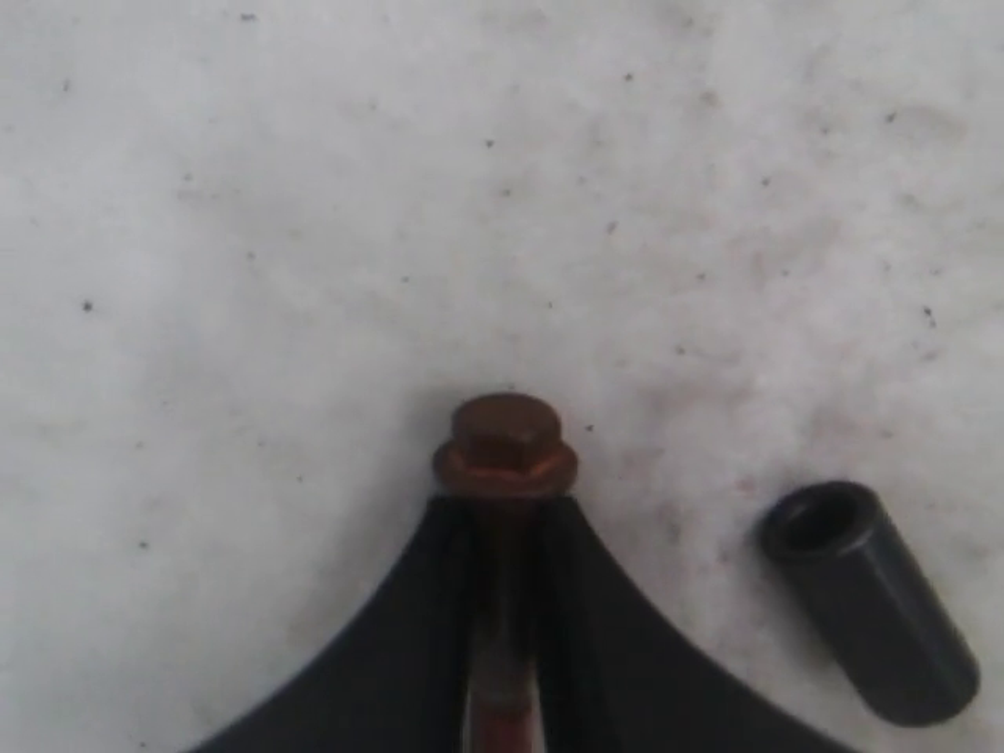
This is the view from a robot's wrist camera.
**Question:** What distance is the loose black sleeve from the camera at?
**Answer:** 10.3 cm

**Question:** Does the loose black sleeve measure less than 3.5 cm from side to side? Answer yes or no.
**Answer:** yes

